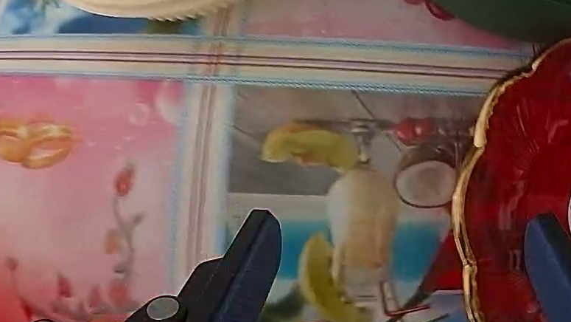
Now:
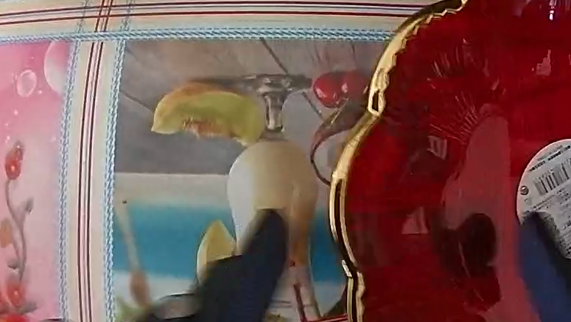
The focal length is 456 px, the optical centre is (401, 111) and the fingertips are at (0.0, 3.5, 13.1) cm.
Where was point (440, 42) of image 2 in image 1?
[520, 100]
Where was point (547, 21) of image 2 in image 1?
out of view
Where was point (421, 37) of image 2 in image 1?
[507, 96]
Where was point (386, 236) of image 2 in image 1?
[486, 243]
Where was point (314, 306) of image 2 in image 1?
[394, 299]
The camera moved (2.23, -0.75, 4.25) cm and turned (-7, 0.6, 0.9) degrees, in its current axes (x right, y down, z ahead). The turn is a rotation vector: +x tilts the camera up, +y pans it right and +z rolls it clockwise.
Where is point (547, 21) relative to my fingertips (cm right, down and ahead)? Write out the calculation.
Match in image 1: out of view, so can't triangulate
Depth by eye ≈ 13.7 cm
Right of the camera ≈ 4.6 cm
Down from the camera ≈ -2.8 cm
Offset = (right, down, depth) − fingertips = (4.6, -2.8, 13.7) − (0.0, 3.5, 13.1) = (4.6, -6.3, 0.6) cm
Between the fingers? no
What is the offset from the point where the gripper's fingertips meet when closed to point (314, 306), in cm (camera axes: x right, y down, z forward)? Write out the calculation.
Match in image 1: (394, 299)
Lens distortion: too large to triangulate
Depth by eye ≈ 12.3 cm
Right of the camera ≈ -2.6 cm
Down from the camera ≈ 5.7 cm
Offset = (right, down, depth) − fingertips = (-2.6, 5.7, 12.3) − (0.0, 3.5, 13.1) = (-2.6, 2.2, -0.8) cm
Between the fingers? no
